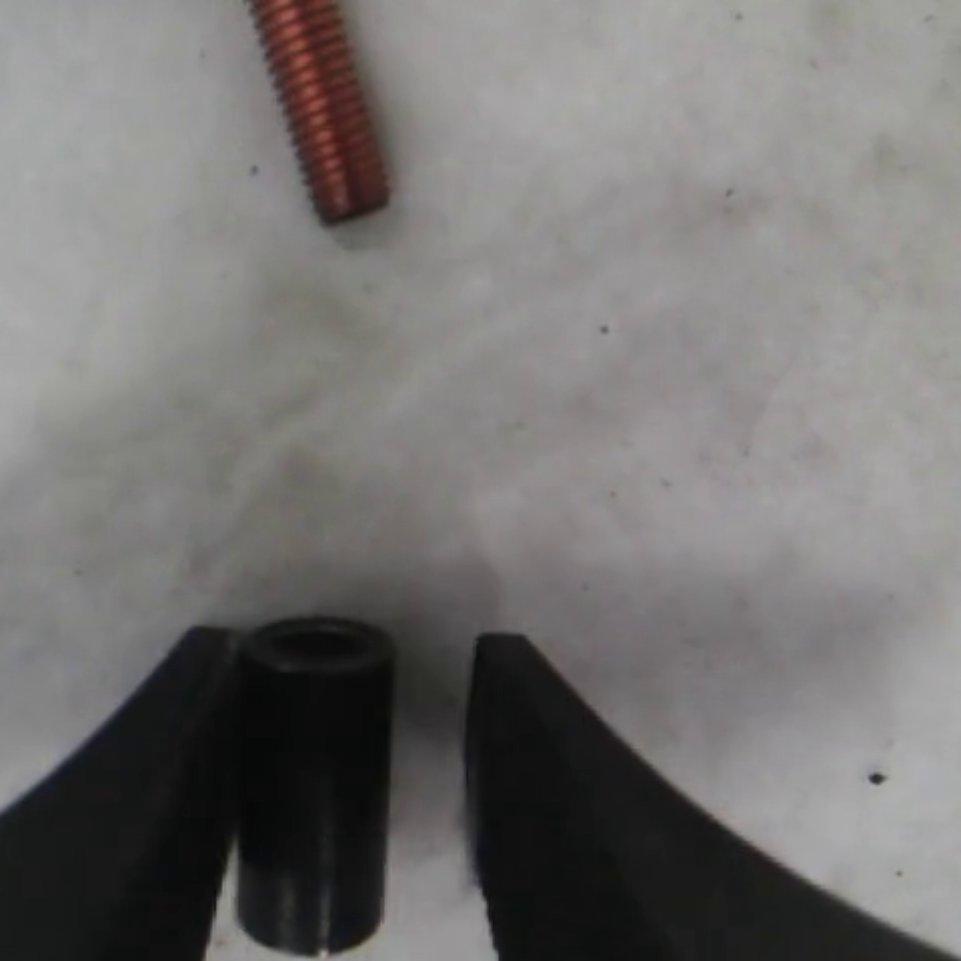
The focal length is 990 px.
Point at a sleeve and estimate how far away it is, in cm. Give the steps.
Location: (313, 781)
Edges: (237, 786), (389, 786)
Span in pixels = 389 - 237 = 152 px
Physical span ≈ 1.6 cm
Depth = focal length × physical span / span in pixels = 990 × 1.6 / 152 = 10.4 cm
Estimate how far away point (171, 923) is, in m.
0.09
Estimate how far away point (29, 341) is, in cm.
10.7
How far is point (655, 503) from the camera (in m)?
0.12
